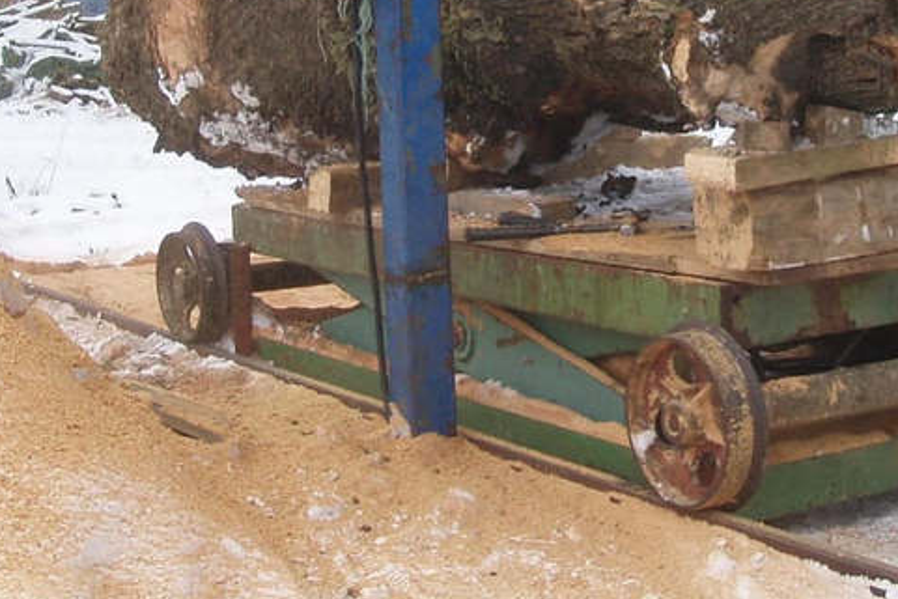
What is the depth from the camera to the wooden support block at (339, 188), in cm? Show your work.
Edge pixels: (306, 188), (380, 188)
Real span across the view ~ 26.0 cm
Span in pixels = 380 - 306 = 74 px
Focal length ~ 1550 px
Distance = focal length * real span / span in pixels = 1550 * 26.0 / 74 = 544.6 cm
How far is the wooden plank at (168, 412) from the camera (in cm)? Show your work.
Edge pixels: (122, 382), (226, 437)
Real span across the view ~ 37.3 cm
Span in pixels = sqrt((226 - 122)**2 + (437 - 382)**2) = 118 px
Distance = focal length * real span / span in pixels = 1550 * 37.3 / 118 = 490.0 cm
